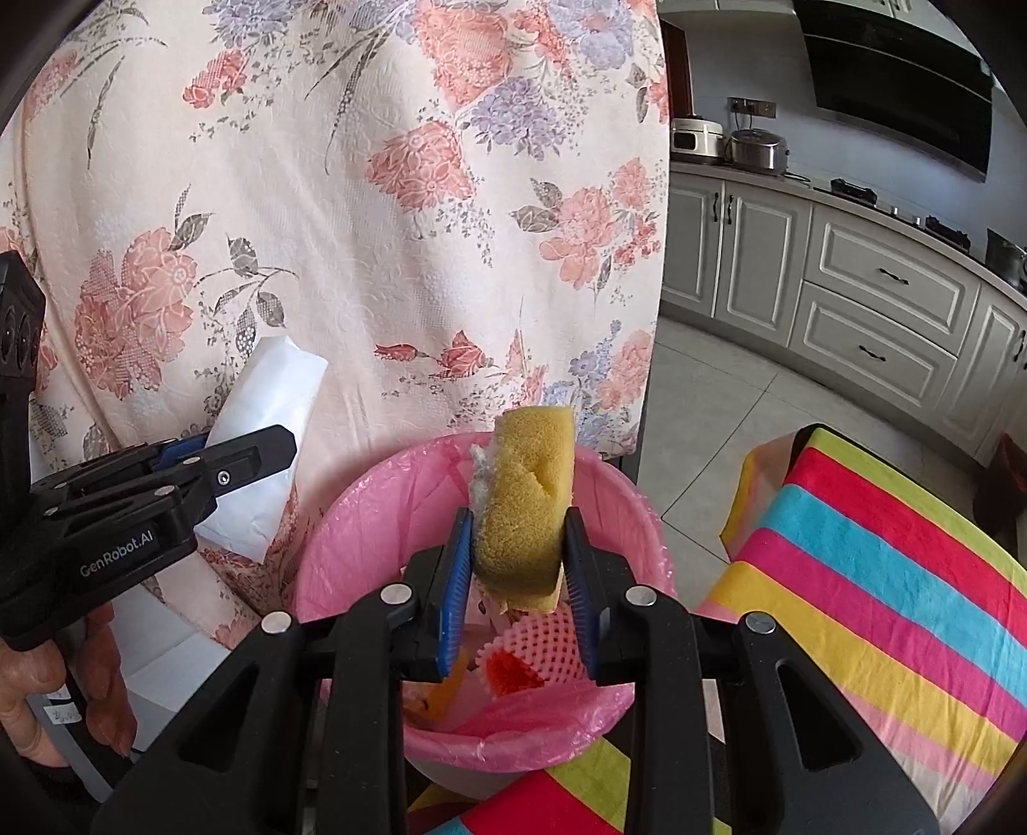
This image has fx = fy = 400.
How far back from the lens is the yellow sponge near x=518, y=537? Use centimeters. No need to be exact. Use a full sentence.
The z-distance from the camera to the yellow sponge near x=518, y=537 is 11 centimeters.

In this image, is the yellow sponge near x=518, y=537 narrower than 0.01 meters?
No.

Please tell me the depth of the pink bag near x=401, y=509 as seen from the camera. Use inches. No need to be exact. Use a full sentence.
Measured from the camera, the pink bag near x=401, y=509 is 13 inches away.

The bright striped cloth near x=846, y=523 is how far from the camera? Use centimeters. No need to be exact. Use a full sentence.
The depth of the bright striped cloth near x=846, y=523 is 27 centimeters.

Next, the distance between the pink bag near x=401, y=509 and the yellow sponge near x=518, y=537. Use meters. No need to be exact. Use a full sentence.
The distance of the pink bag near x=401, y=509 from the yellow sponge near x=518, y=537 is about 0.24 meters.

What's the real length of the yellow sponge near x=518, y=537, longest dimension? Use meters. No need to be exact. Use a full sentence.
At its longest, the yellow sponge near x=518, y=537 measures roughly 0.07 meters.

